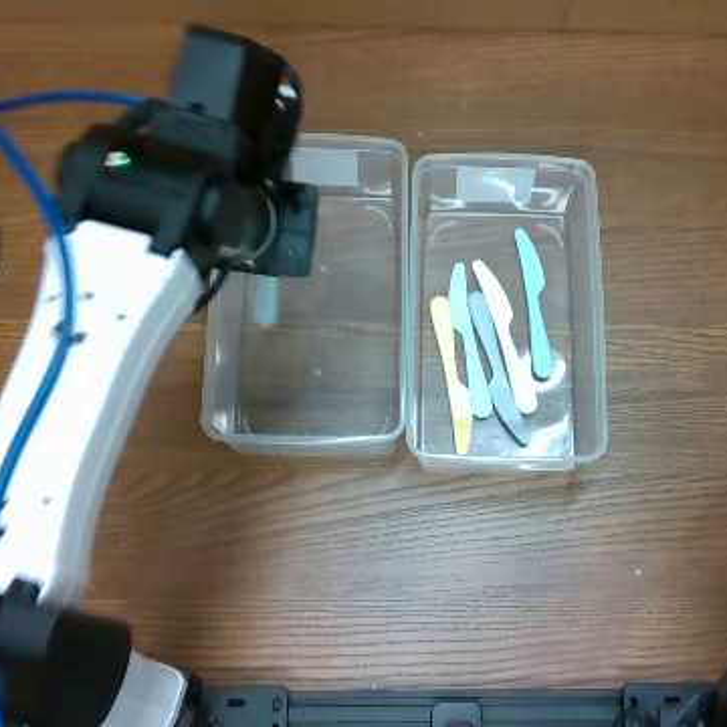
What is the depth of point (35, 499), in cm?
40.8
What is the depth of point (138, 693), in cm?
59.8
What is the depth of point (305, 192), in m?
0.639
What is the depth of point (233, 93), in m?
0.515
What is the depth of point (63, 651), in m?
0.399
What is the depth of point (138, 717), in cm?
61.2
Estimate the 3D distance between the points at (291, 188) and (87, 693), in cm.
34.8
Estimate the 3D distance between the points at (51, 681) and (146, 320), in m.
0.167
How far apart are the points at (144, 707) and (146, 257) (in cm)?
33.6
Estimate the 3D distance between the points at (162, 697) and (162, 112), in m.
0.398
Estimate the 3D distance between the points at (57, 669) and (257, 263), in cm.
32.0
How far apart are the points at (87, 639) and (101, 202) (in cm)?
20.8
